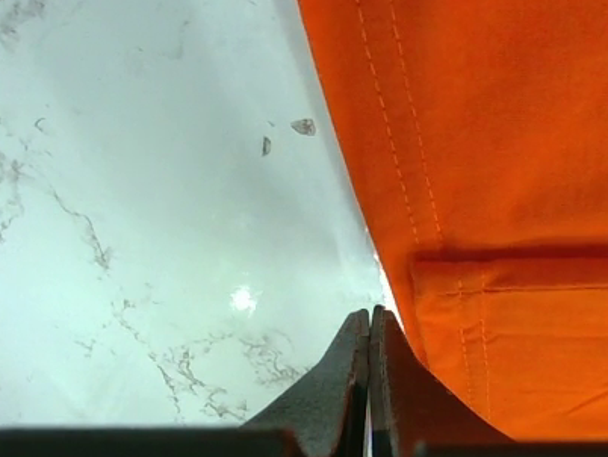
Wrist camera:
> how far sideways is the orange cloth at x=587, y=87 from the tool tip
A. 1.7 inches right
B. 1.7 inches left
A. 1.7 inches right
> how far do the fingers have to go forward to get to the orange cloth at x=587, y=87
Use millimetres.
20 millimetres
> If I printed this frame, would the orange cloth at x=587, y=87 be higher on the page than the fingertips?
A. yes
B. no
A. yes
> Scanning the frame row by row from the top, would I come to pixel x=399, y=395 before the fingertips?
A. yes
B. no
B. no
